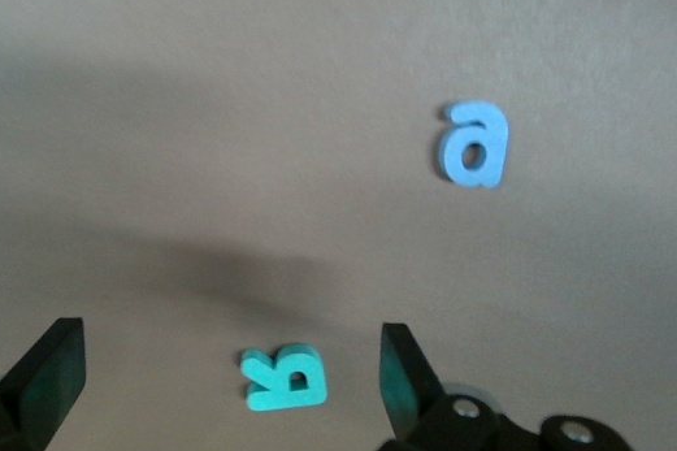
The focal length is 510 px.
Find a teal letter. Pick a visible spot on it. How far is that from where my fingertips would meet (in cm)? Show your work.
Where the fingertips would meet: pixel (233, 346), depth ≈ 16.4 cm
Teal letter: pixel (286, 380), depth ≈ 21.0 cm
Forward = object depth - fingertip depth = 21.0 - 16.4 = 4.6 cm
Right of the fingertips ≈ 1.9 cm
Down from the fingertips ≈ 3.2 cm
Total distance = √(forward² + right² + down²) = √(4.6² + 1.9² + 3.2²) = 5.9 cm
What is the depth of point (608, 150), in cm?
20.0
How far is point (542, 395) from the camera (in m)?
0.220
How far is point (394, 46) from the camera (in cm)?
19.4
